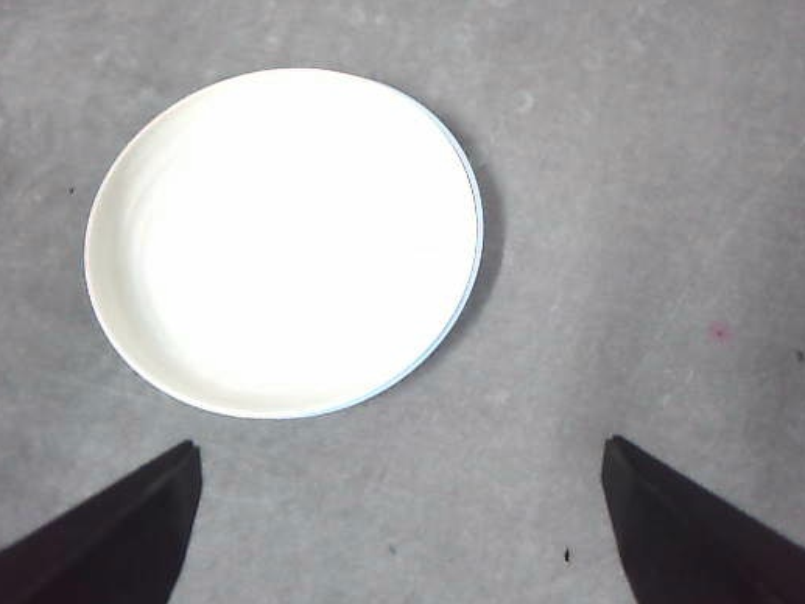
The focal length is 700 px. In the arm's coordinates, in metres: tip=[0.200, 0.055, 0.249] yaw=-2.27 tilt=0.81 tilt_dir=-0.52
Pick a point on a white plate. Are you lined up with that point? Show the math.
White plate: at (284, 237)
Going straight down, the gripper lands at: (488, 556)
Offset right in the image ≈ -0.105 m
Offset up in the image ≈ 0.167 m
Image right, in the arm's axes = (cos(yaw), sin(yaw)) = (cos(-2.27), sin(-2.27)) = (-0.644, -0.765)
Image up, in the arm's axes = (-sin(yaw), cos(yaw)) = (0.765, -0.644)
Move = offset right × image right + offset up × image up = -0.105 × (-0.644, -0.765) + 0.167 × (0.765, -0.644) = (0.195, -0.027) m
New position = tip + move = (0.200, 0.055) + (0.195, -0.027) = (0.395, 0.028) m
Distance to move = √(0.195² + (-0.027)²) = 0.197 m
Lined up (within 0.02 m)? 0.197 ≥ 0.02, so no
